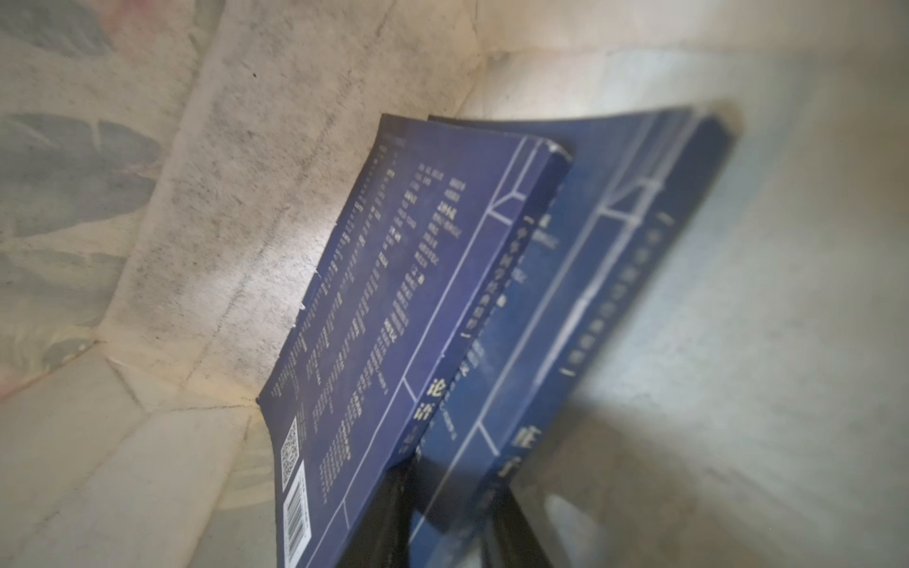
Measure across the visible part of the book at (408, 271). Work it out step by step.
Real size: about 15.9 cm
Edge pixels: (277, 526), (480, 131)
Size in the image = sqrt((480 - 277)^2 + (526 - 131)^2) = 444 px
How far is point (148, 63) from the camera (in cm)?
11.6
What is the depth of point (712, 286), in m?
0.061
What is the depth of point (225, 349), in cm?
17.1
